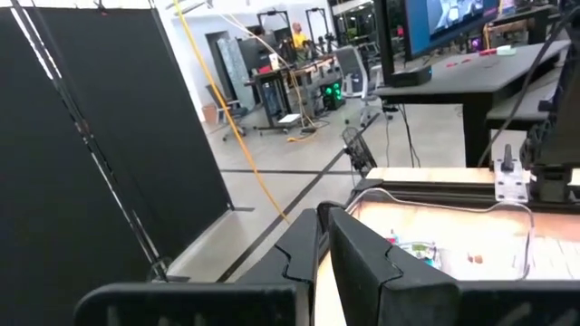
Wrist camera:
far object the point at <175, 23> vs the point at <145, 118> = the point at <175, 23>
far object the point at <551, 71> vs the point at <19, 178> = the point at <19, 178>
the point at <82, 217> distance from viewpoint = 1.68 m
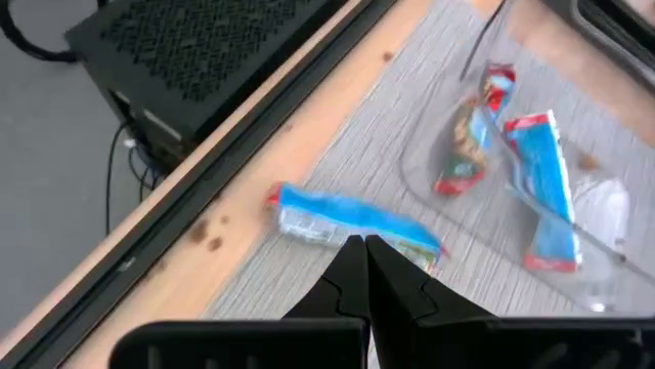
far object the point at <615, 31> vs the point at <24, 323> = the point at <615, 31>
far object the point at <624, 289> vs the point at <215, 194> = the point at <624, 289>
the point at <368, 165> distance from viewpoint = 0.25 m
